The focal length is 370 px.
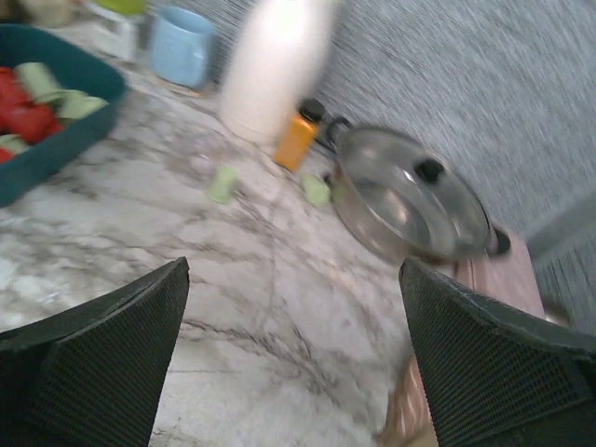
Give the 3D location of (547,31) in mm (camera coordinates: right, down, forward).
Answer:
(343, -270, 503)

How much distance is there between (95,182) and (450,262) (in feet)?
1.48

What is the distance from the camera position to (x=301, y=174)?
58.4 centimetres

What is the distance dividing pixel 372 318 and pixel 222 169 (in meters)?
0.26

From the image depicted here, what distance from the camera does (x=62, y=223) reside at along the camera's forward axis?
36.9 centimetres

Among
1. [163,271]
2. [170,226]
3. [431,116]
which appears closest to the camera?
[163,271]

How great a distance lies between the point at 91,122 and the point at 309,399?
0.38 metres

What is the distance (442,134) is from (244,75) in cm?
35.3

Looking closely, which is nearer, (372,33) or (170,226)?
(170,226)

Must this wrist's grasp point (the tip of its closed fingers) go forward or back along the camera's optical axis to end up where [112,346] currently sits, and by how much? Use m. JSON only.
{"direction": "back", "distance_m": 0.061}

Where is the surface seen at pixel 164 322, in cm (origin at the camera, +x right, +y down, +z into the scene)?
(-4.5, 3.2, 12.1)

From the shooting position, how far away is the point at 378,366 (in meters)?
0.42

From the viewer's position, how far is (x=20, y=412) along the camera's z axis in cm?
6.1

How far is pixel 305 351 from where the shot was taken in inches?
15.47

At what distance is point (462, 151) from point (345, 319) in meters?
0.39

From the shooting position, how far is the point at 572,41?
0.50 meters

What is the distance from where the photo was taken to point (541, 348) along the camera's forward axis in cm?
6.4

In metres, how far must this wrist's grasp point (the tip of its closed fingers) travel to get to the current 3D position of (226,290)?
0.27

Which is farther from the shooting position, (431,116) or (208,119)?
(431,116)

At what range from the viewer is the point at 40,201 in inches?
14.71

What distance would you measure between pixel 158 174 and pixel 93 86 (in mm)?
145

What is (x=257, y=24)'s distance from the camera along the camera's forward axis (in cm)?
47.5

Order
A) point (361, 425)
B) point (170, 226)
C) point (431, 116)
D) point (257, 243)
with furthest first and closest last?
point (431, 116) → point (257, 243) → point (170, 226) → point (361, 425)

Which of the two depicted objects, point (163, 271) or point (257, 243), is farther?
point (257, 243)

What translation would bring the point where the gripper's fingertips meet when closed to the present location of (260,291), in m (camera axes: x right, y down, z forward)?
(-0.040, 0.056, 0.268)

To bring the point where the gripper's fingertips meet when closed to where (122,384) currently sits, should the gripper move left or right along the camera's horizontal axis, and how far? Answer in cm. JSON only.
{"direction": "left", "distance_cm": 4.0}

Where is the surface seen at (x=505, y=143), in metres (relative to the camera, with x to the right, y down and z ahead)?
(0.346, -0.138, 0.611)
